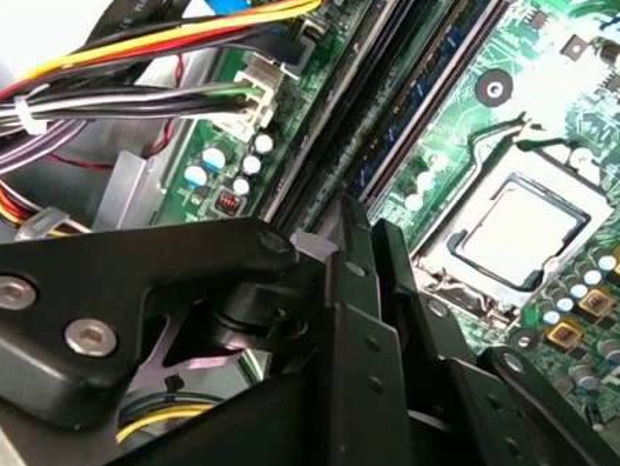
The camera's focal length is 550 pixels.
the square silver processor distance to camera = 195 millimeters
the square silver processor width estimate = 56 millimeters
